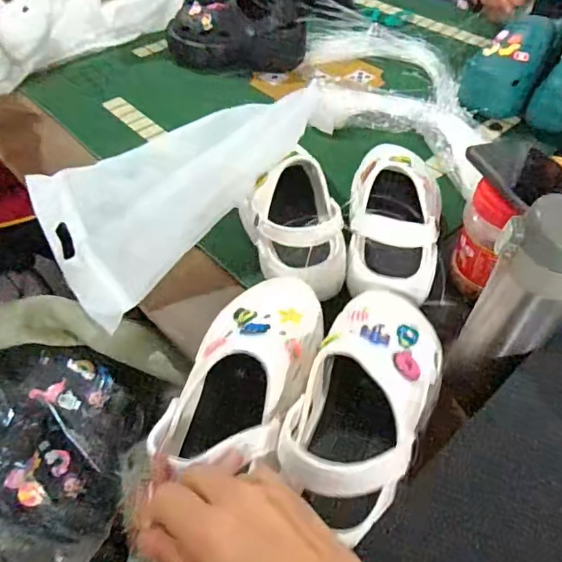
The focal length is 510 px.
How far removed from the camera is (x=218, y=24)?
37.83 inches

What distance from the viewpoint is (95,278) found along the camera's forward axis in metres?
0.617

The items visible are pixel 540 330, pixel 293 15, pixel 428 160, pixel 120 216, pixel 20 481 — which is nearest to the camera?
pixel 540 330

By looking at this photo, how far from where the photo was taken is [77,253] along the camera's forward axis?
651 millimetres

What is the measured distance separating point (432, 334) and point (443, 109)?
0.492 meters

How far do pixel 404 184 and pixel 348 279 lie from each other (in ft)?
0.406

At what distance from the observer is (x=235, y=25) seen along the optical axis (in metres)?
0.957

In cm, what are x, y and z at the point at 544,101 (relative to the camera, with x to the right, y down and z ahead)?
(40.5, -27.7, 78.3)

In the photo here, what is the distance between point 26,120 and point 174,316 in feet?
1.805

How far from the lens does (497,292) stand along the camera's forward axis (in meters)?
0.412

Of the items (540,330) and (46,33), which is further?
(46,33)

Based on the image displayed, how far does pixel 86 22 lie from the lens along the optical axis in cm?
101.7

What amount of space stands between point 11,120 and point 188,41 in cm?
35.7

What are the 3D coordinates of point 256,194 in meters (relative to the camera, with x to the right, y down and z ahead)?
(-0.029, -0.103, 0.608)

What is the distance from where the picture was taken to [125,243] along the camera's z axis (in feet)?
2.088

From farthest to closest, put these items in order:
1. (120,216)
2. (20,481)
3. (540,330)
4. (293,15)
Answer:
1. (293,15)
2. (120,216)
3. (20,481)
4. (540,330)

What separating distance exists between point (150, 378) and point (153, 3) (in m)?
0.816

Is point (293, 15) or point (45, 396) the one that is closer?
point (45, 396)

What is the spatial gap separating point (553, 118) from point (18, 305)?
78.8 centimetres

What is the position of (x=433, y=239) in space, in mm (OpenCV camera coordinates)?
(167, -45, 558)

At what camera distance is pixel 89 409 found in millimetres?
598

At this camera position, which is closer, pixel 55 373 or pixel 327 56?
pixel 55 373

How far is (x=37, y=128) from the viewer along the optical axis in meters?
0.900
